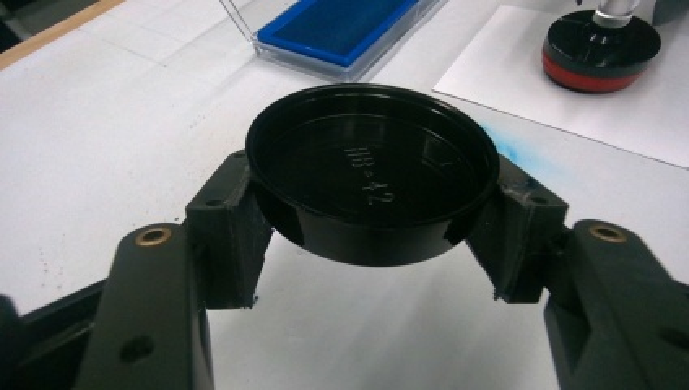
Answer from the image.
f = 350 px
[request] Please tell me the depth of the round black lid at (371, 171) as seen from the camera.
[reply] About 8.4cm.
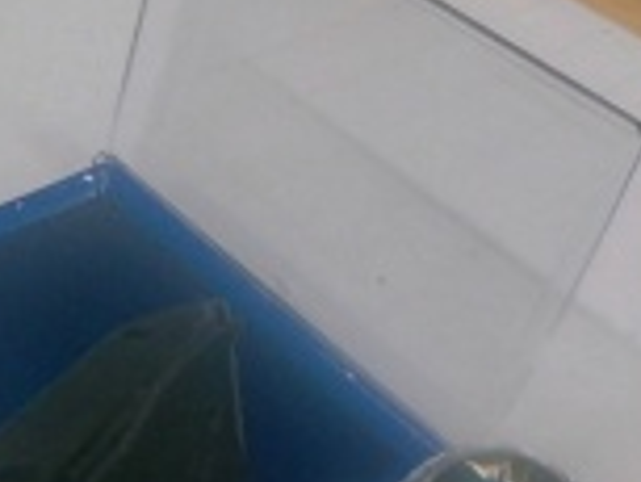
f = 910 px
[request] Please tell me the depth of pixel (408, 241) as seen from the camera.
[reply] About 21.3cm.
